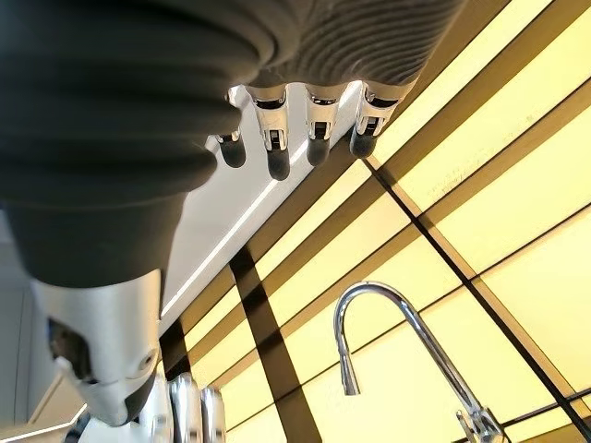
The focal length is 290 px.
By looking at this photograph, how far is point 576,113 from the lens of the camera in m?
0.536

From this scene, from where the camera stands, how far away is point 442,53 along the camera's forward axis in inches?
26.04

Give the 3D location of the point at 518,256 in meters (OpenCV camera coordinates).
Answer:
(0.480, 0.042, 0.592)

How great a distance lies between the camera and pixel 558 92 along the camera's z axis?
0.551m

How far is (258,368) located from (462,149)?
90.9 cm

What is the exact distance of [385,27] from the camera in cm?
6.9

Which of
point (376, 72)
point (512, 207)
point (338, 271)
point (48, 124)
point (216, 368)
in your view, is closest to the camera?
point (48, 124)

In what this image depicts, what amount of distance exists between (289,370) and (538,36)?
104.1 cm

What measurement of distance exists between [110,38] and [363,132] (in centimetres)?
12.9

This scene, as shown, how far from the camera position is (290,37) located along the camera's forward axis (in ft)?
0.200

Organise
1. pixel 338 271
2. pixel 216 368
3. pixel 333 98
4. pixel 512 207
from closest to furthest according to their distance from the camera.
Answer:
1. pixel 333 98
2. pixel 512 207
3. pixel 338 271
4. pixel 216 368

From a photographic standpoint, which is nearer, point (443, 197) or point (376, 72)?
point (376, 72)

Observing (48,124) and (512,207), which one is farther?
(512,207)

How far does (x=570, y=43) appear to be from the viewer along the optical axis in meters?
0.537

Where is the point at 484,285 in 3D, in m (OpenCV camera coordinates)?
(0.434, 0.108, 0.626)

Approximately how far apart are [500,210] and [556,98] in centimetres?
23.1

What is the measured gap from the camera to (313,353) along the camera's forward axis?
2.981 ft

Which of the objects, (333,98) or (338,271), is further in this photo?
(338,271)

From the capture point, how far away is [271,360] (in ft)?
3.314

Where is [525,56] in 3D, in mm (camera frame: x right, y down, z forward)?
(491, -359, 579)

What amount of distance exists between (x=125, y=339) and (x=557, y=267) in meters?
0.741

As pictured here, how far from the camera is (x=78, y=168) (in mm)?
48

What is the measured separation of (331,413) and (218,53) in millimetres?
993
